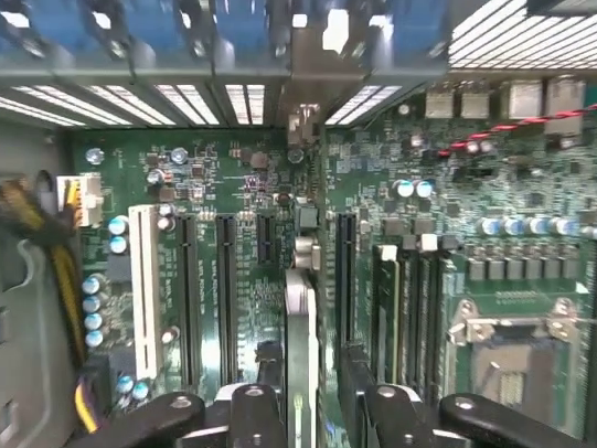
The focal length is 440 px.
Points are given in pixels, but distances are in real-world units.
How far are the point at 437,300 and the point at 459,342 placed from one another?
2.8 cm

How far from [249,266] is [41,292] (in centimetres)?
9.8

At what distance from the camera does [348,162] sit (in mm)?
226

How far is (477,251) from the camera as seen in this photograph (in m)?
0.235

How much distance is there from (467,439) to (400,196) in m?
0.149

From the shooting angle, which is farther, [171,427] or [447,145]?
[447,145]

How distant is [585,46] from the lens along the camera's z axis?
158mm

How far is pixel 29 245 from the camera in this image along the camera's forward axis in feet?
0.564

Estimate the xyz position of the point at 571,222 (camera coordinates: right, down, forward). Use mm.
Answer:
(146, -1, 235)

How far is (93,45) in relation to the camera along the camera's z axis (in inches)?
4.13

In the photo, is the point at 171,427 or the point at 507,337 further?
the point at 507,337

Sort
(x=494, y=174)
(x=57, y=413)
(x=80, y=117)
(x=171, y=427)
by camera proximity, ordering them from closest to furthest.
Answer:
(x=171, y=427), (x=80, y=117), (x=57, y=413), (x=494, y=174)

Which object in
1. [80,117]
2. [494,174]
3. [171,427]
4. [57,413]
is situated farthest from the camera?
[494,174]

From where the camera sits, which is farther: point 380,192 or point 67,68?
point 380,192

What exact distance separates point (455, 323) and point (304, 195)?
0.108 meters

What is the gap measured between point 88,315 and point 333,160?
0.148 metres

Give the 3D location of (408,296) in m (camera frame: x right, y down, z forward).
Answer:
(0.059, 0.038, 0.232)

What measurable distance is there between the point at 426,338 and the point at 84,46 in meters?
0.207

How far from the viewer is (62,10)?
9.3 cm

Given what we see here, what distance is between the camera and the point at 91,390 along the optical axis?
0.653 feet

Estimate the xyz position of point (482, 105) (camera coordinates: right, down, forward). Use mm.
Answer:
(89, -57, 213)

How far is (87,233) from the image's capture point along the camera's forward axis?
0.217 meters

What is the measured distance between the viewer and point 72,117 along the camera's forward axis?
0.583ft
